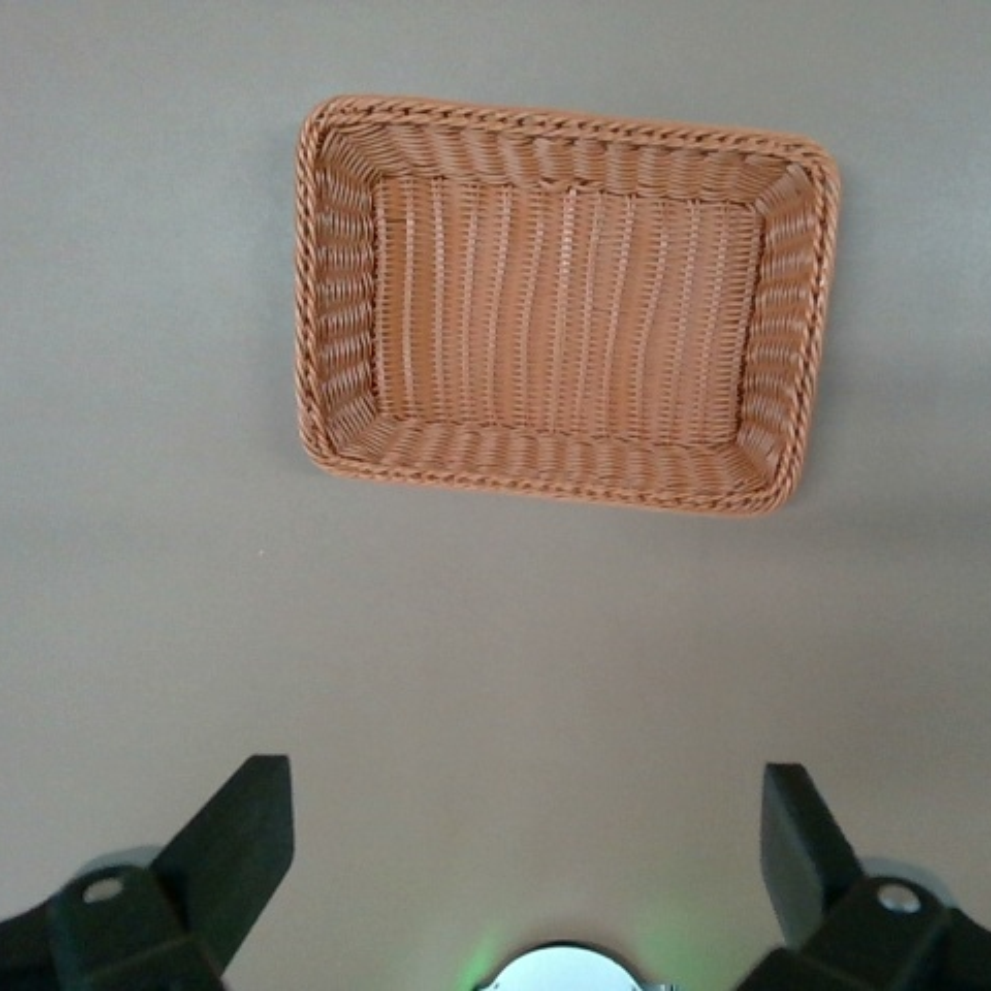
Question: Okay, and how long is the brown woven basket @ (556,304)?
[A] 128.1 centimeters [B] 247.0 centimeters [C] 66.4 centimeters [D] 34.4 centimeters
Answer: [D]

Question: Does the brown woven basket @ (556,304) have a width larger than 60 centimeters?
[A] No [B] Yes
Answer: [A]

